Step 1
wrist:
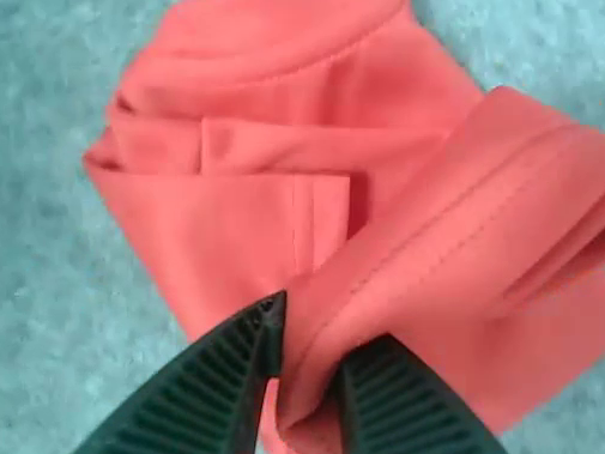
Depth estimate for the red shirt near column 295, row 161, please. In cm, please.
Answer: Approx. 17.0 centimetres.
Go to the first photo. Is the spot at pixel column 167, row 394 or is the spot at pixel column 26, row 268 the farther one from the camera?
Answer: The spot at pixel column 26, row 268.
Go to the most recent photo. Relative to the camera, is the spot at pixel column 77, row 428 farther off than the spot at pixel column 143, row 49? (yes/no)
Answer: Yes.
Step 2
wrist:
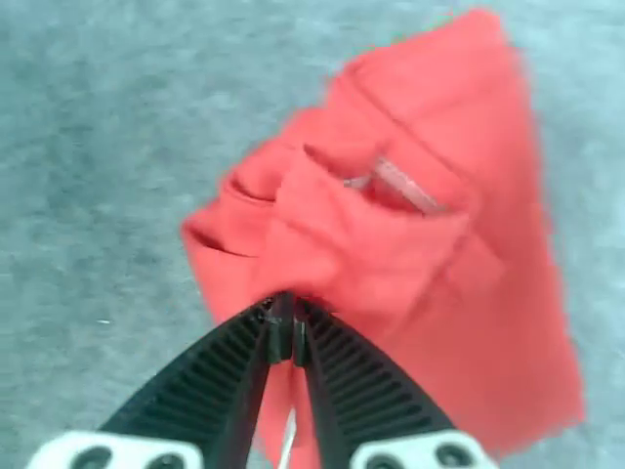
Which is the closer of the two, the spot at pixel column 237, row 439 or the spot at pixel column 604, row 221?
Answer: The spot at pixel column 237, row 439.
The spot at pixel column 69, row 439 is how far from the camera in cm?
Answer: Approx. 7.2 centimetres.
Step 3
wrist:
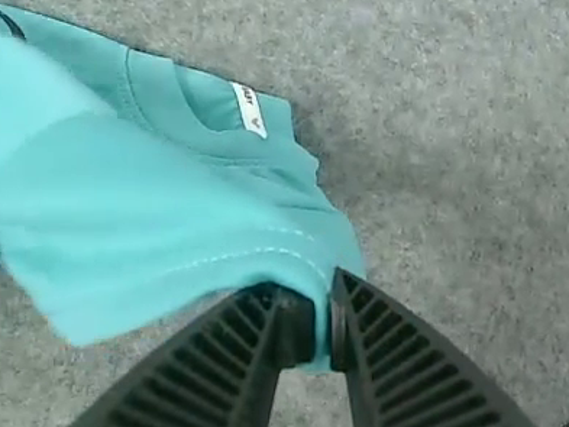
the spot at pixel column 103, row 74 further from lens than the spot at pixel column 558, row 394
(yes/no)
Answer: No.
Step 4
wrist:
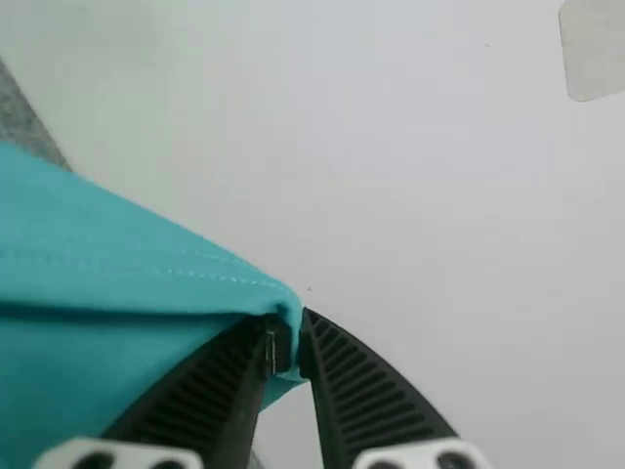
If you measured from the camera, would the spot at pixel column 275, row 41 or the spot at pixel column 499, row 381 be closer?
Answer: The spot at pixel column 275, row 41.
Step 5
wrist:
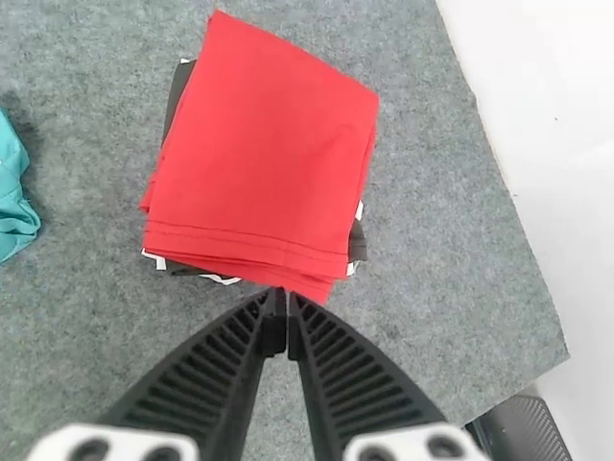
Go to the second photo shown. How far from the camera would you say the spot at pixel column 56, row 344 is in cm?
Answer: Approx. 17.2 centimetres.
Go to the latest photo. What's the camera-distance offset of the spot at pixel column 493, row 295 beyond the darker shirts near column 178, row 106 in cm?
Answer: Approx. 14.2 centimetres.
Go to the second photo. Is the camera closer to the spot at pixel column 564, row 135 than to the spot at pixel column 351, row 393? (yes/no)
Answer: No.
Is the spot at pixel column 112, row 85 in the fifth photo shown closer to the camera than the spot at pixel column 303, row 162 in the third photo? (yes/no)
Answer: No.
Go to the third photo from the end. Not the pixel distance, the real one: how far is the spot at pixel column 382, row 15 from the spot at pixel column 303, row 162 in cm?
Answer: Approx. 11.0 centimetres.
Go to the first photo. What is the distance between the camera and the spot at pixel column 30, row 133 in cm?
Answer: Approx. 18.3 centimetres.
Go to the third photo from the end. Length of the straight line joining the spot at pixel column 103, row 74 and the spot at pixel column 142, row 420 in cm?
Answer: Approx. 22.1 centimetres.
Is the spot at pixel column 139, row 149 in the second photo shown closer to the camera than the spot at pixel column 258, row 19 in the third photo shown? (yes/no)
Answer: Yes.
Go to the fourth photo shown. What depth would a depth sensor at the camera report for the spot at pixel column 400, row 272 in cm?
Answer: Approx. 31.4 centimetres.
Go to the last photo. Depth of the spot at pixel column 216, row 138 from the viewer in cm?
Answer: Approx. 28.9 centimetres.
